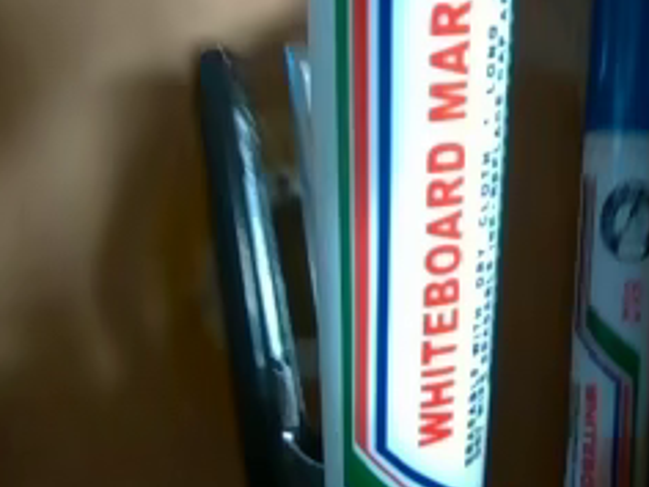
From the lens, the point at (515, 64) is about 16.4 centimetres away.
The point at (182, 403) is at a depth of 17.5 centimetres.
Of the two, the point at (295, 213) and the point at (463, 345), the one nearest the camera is the point at (463, 345).
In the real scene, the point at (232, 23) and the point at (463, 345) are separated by 11.0 centimetres, point to point.
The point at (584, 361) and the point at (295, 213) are 5.9 centimetres apart.
